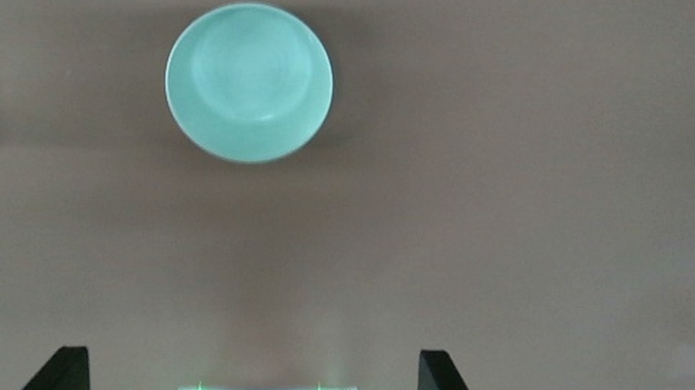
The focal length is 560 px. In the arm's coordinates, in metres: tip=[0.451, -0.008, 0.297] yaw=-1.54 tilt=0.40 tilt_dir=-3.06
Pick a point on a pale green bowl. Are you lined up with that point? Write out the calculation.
Pale green bowl: pixel (248, 69)
Spot straight below the gripper: (268, 47)
Error right in the image ≈ -0.017 m
Error up in the image ≈ -0.017 m
Image right, in the arm's axes = (cos(yaw), sin(yaw)) = (cos(-1.54), sin(-1.54)) = (0.031, -1.000)
Image up, in the arm's axes = (-sin(yaw), cos(yaw)) = (1.000, 0.031)
Move = error right × image right + error up × image up = -0.017 × (0.031, -1.000) + (-0.017) × (1.000, 0.031) = (-0.018, 0.016) m
Goal = tip + move = (0.451, -0.008) + (-0.018, 0.016) = (0.433, 0.008) m
Length of the move = √((-0.018)² + 0.016²) = 0.024 m
Lined up (within 0.02 m)? 0.024 ≥ 0.02, so no
